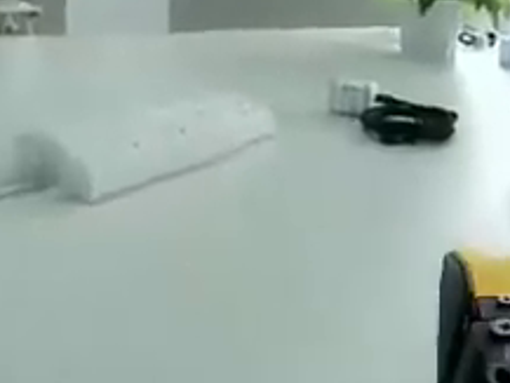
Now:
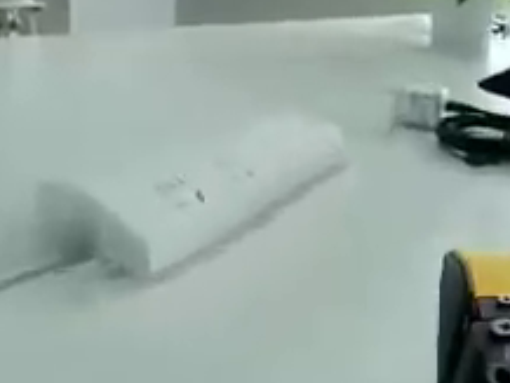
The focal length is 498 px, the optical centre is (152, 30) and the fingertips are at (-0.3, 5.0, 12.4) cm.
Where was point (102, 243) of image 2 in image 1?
[61, 176]
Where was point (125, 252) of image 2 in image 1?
[77, 183]
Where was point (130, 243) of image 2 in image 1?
[81, 177]
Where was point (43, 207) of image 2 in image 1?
[20, 151]
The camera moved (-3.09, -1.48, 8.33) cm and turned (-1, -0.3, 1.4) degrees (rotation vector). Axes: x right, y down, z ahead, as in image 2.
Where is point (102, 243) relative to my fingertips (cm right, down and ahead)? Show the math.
Match in image 1: (61, 176)
Lens distortion: too large to triangulate
Estimated depth ≈ 23.5 cm
Right of the camera ≈ -2.6 cm
Down from the camera ≈ 10.7 cm
From the fingertips = (right, down, depth) - fingertips = (-2.6, 10.7, 23.5) - (-0.3, 5.0, 12.4) = (-2.3, 5.7, 11.1) cm
Would the fingertips close on that exact spot? no
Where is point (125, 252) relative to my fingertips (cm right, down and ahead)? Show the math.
Match in image 1: (77, 183)
Lens distortion: too large to triangulate
Estimated depth ≈ 22.6 cm
Right of the camera ≈ -1.3 cm
Down from the camera ≈ 10.8 cm
From the fingertips = (right, down, depth) - fingertips = (-1.3, 10.8, 22.6) - (-0.3, 5.0, 12.4) = (-1.0, 5.8, 10.2) cm
Would the fingertips close on that exact spot? no
